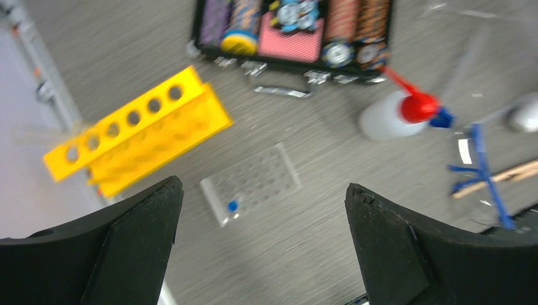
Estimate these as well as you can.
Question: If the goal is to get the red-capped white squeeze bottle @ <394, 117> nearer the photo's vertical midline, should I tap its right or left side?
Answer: right

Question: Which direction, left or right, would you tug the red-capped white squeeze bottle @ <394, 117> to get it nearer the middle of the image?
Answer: left

